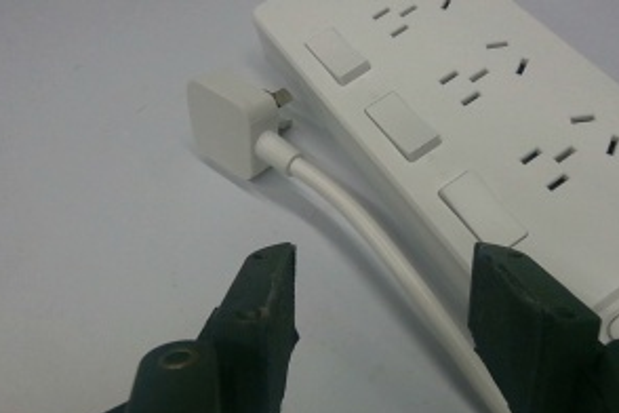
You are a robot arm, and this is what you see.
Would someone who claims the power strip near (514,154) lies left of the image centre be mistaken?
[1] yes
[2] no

[1]

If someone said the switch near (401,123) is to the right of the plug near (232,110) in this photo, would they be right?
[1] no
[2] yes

[2]

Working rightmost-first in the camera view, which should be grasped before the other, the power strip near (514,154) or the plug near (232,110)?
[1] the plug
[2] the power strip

[2]

